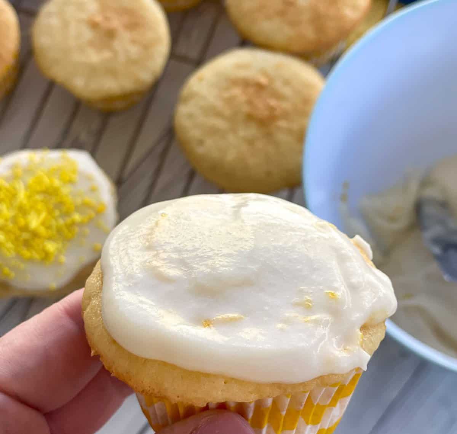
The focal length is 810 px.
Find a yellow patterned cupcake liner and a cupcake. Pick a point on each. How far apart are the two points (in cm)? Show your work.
Yellow patterned cupcake liner: at (268, 409), depth ≈ 19.7 cm
Cupcake: at (247, 119), depth ≈ 31.6 cm
Difference in the image plane ≈ 8.5 cm
Depth difference = 31.6 − 19.7 = 11.9 cm
Total distance = √(difference in the image plane² + depth difference²) = √(8.5² + 11.9²) = 14.6 cm
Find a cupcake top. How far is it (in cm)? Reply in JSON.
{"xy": [240, 290], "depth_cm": 18.6}
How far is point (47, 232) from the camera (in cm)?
29.5
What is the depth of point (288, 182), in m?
0.315
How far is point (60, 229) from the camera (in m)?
0.299
